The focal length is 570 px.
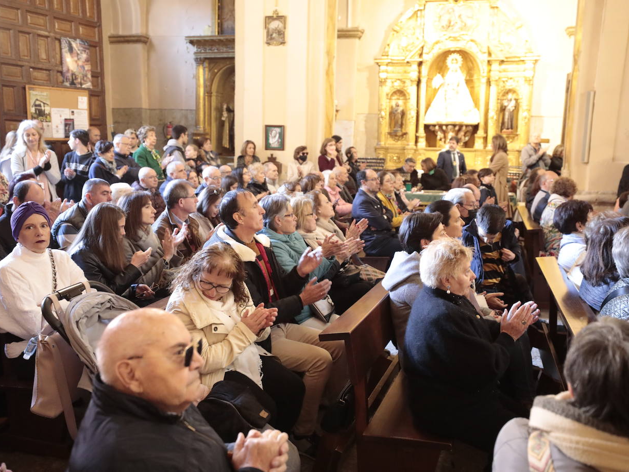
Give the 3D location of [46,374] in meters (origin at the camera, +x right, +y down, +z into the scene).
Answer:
(-1.22, 0.63, 2.59)

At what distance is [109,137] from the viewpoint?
1277 cm

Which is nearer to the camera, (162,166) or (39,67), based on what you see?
(162,166)

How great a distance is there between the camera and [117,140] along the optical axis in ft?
22.6

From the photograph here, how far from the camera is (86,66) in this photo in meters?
11.1

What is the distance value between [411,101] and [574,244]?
11.2 meters

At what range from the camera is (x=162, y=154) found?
1355cm

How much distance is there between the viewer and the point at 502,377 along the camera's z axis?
3.11 meters

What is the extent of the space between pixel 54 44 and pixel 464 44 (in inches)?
376

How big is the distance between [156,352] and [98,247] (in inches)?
86.3

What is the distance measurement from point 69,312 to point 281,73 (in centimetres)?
780

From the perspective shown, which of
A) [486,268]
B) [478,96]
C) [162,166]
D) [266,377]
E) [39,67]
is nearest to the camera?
[266,377]

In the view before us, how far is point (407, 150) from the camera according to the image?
15.0 metres

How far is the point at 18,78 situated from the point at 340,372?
8.80 metres

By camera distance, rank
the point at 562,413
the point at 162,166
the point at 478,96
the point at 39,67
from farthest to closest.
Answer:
the point at 478,96
the point at 39,67
the point at 162,166
the point at 562,413

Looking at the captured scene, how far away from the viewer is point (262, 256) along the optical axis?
349 cm

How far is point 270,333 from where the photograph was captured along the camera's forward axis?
3172 mm

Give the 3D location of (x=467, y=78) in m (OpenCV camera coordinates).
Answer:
(4.05, -4.18, 14.90)

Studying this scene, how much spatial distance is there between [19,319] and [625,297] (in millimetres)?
3033

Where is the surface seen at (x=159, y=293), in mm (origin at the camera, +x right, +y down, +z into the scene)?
(-1038, 389, 3818)

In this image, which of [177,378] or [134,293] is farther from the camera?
[134,293]

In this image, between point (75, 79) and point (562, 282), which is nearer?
point (562, 282)

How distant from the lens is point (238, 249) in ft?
10.6
